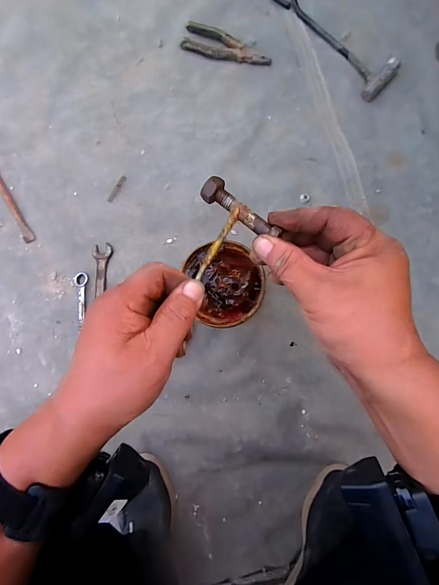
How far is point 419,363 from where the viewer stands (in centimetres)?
19.2

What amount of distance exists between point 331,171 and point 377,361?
0.452 meters

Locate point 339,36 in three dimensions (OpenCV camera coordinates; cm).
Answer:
(20.8, -44.3, 55.9)

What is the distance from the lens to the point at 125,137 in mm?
606

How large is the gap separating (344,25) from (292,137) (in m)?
0.213

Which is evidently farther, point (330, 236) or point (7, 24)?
point (7, 24)

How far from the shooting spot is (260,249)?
23.1 cm

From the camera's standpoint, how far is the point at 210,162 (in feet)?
1.895

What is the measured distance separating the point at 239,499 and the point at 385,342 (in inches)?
19.75

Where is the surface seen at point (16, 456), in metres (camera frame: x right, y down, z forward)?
(-0.126, 0.102, 0.201)

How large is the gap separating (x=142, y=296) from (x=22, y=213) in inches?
21.56

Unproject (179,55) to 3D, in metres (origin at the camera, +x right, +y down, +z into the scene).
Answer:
(-0.073, -0.431, 0.587)

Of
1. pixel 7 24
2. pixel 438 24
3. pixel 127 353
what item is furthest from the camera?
pixel 7 24

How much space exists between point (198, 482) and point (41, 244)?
530mm

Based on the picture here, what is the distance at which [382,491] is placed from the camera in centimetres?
19.4

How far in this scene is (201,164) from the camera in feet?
1.909

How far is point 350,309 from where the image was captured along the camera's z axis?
0.641 feet

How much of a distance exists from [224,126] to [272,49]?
0.153 meters

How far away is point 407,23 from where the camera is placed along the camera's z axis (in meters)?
0.557

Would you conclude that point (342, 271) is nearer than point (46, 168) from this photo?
Yes

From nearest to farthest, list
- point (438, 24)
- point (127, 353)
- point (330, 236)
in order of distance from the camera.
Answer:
point (127, 353), point (330, 236), point (438, 24)

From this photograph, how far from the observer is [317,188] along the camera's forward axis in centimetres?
56.7

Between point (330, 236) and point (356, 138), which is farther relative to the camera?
point (356, 138)
